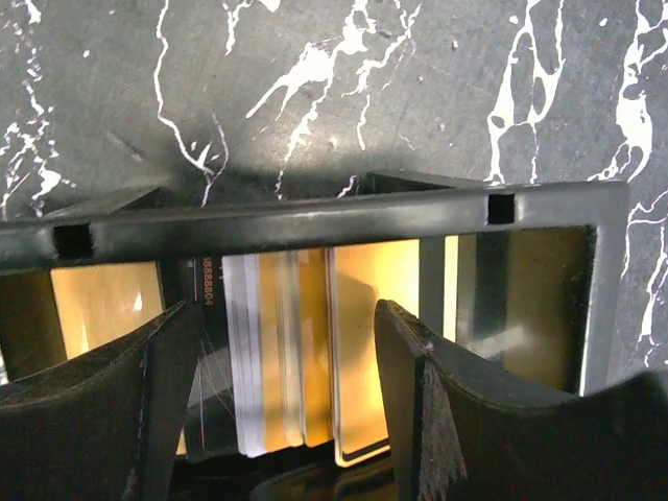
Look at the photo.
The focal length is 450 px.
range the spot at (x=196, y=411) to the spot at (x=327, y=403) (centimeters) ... 4.9
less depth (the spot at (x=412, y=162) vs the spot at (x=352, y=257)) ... spot at (x=352, y=257)
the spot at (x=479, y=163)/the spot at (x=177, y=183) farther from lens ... spot at (x=479, y=163)
